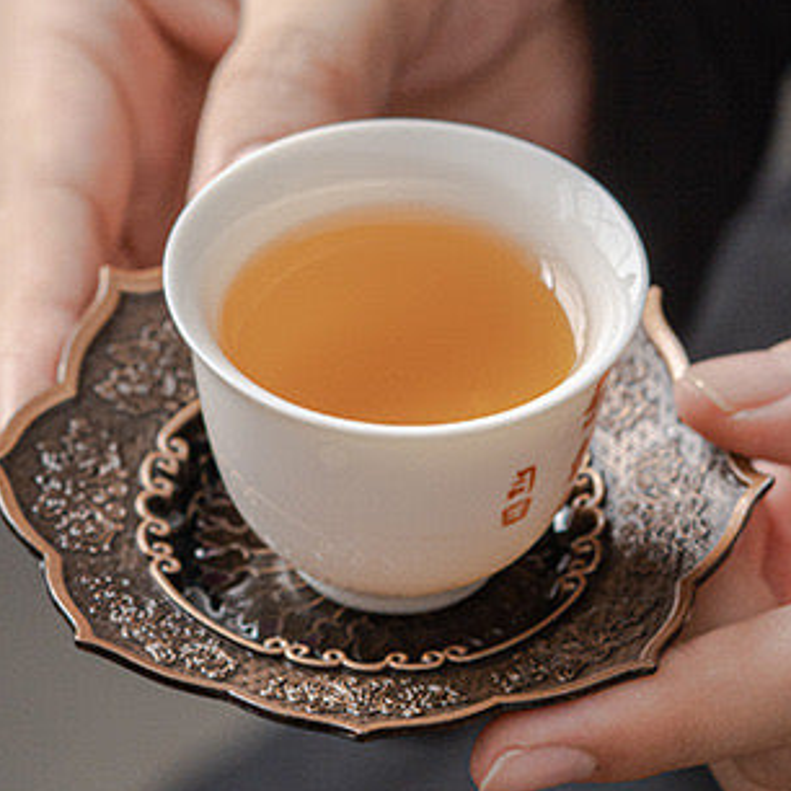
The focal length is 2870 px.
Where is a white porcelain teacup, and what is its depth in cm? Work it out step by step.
Position in the image: (407, 471)
Edge pixels: (376, 611), (427, 120)
Apparent span = sqrt((427 - 376)**2 + (611 - 120)**2) = 494 px
True span ~ 6.6 cm
Depth = focal length * true span / apparent span = 2870 * 6.6 / 494 = 38.3 cm
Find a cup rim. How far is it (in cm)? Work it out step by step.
Position in the image: (383, 427)
Edge pixels: (161, 283), (647, 283)
Apparent span = 647 - 161 = 486 px
True span ~ 6.3 cm
Depth = focal length * true span / apparent span = 2870 * 6.3 / 486 = 37.2 cm
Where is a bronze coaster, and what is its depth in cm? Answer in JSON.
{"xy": [285, 634], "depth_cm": 39.1}
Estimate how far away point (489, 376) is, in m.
0.40
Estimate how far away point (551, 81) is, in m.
0.50
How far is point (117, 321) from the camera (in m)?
0.42
